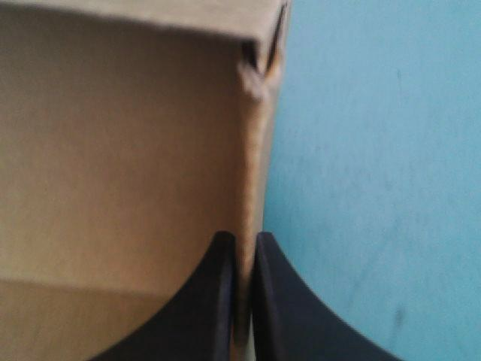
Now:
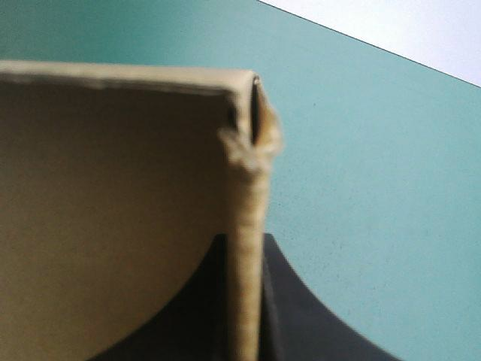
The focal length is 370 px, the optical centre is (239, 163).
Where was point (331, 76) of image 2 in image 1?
out of view
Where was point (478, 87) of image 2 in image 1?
out of view
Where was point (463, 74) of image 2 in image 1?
out of view
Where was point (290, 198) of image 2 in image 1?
[462, 183]
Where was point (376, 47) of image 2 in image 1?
out of view
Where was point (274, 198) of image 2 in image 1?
[426, 186]
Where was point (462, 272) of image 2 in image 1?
out of view
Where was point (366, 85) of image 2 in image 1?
out of view
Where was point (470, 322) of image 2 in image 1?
out of view
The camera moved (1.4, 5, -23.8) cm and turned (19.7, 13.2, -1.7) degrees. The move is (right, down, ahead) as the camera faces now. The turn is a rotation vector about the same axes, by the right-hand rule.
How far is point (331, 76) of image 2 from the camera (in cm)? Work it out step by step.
Same point in image 1: out of view, so can't triangulate
Depth by eye ~ 54.1 cm
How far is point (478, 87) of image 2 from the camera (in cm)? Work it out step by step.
Same point in image 1: out of view, so can't triangulate
Depth by eye ~ 58.5 cm
